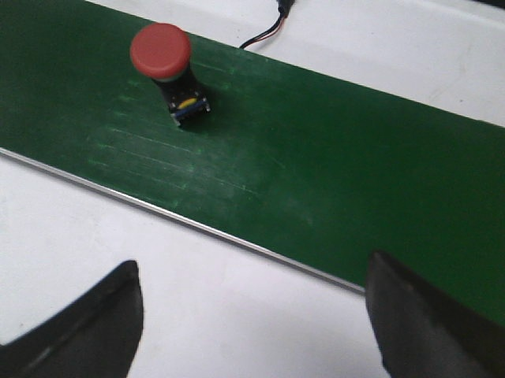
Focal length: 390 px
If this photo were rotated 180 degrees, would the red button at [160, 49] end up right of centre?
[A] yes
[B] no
A
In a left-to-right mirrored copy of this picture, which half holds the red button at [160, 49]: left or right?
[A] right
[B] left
A
